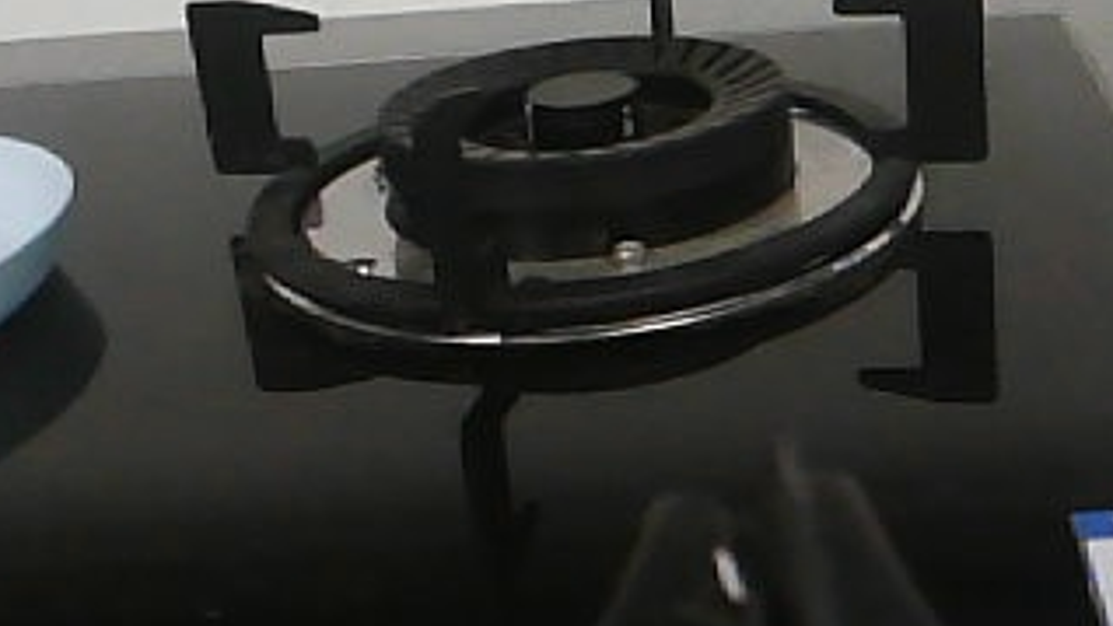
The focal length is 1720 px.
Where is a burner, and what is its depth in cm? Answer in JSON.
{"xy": [572, 190], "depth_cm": 41.1}
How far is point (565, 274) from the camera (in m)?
0.400
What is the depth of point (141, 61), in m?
0.702
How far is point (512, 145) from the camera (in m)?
0.456
